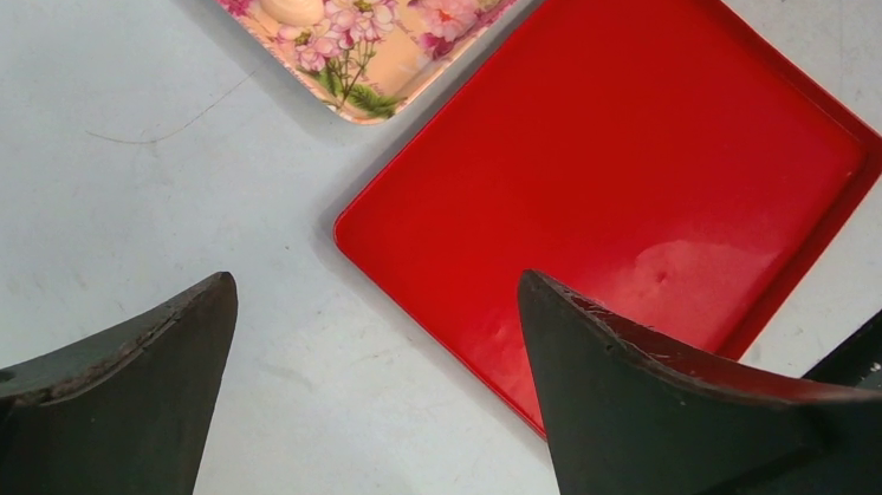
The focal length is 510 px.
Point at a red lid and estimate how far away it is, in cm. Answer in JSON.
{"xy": [636, 148], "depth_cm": 27.9}
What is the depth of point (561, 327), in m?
0.11
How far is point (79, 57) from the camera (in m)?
0.27
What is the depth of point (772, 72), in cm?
28.9
